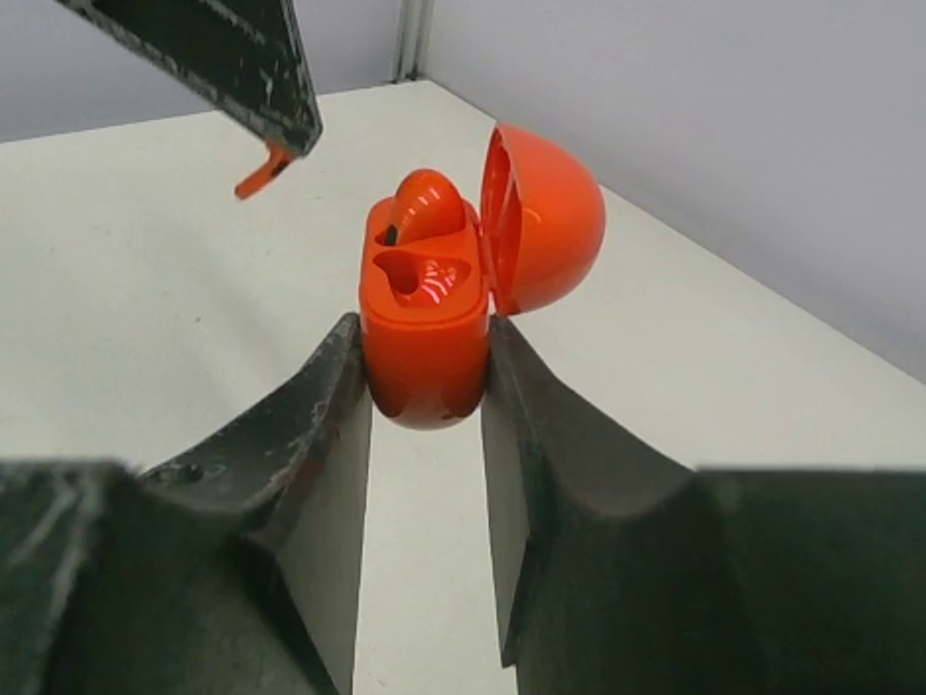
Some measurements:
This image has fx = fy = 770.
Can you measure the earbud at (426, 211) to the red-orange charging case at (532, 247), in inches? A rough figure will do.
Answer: About 1 inch.
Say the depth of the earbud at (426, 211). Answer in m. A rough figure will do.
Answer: The depth is 0.13 meters.
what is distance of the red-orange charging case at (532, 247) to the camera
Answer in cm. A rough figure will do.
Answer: I'd estimate 11 centimeters.
